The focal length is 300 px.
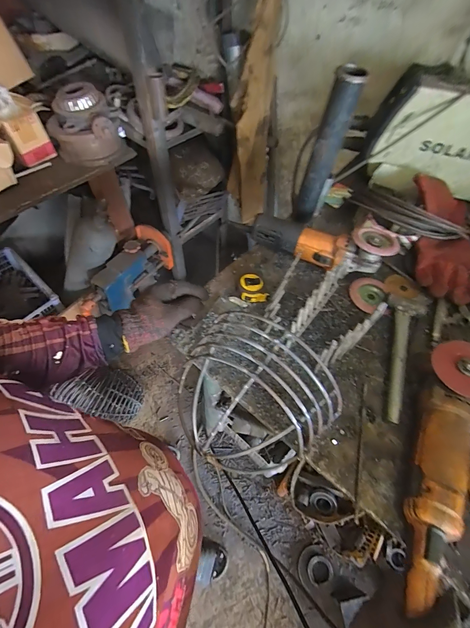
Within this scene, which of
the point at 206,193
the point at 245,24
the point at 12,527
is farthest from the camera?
the point at 206,193

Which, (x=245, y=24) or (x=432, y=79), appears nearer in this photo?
(x=432, y=79)

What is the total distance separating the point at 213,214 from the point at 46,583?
145.6 cm

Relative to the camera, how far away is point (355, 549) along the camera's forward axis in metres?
1.004

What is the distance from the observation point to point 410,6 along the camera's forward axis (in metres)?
0.719

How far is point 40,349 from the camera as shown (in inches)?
14.67

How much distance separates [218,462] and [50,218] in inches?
57.66

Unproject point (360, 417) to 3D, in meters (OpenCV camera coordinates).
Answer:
(0.198, 0.163, 0.466)

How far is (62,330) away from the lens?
1.308 feet

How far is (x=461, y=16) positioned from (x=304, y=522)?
152.1cm

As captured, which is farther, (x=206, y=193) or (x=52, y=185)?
(x=206, y=193)

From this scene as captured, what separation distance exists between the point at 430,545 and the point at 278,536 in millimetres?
920

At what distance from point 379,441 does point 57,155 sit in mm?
1237

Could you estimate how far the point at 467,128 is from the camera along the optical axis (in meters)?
0.640

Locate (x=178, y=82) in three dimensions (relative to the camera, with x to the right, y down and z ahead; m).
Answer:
(-0.218, -0.899, 1.145)

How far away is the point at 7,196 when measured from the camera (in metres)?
0.868

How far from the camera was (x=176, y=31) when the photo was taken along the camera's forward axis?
1.074 m

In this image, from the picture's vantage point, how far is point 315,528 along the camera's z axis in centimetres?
108.3

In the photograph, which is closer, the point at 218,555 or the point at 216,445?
the point at 218,555

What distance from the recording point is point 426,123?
629 mm

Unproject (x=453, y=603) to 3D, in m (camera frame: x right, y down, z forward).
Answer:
(0.232, 0.306, 0.313)

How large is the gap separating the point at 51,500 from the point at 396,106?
87.0 cm

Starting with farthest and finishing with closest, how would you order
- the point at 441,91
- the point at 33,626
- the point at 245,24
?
the point at 245,24 → the point at 441,91 → the point at 33,626
